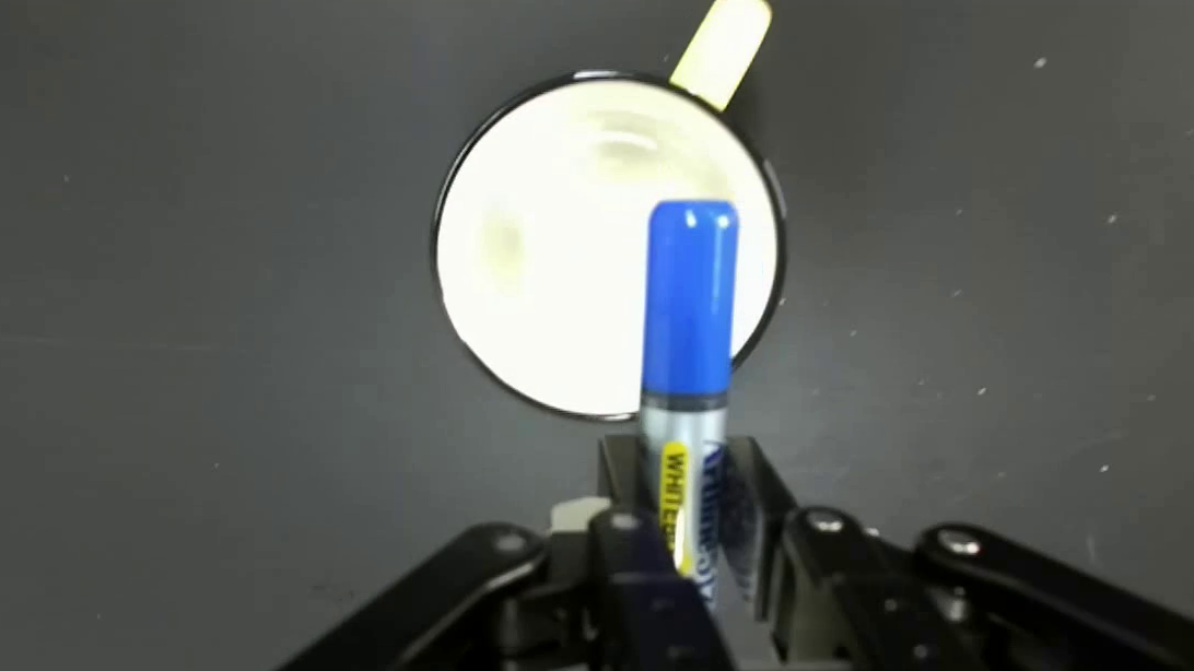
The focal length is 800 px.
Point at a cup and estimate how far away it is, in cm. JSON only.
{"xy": [615, 140], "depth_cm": 20.7}
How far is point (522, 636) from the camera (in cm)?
11.9
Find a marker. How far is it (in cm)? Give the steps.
Pixel: (688, 356)
Opposite edges: (640, 399), (726, 404)
Size in the image = √((726 − 640)² + (404 − 399)²) = 86 px
True size ≈ 1.7 cm
Distance = focal length × true size ÷ size in the image = 800 × 1.7 ÷ 86 = 15.8 cm
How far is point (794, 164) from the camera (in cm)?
28.3
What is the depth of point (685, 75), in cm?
21.2
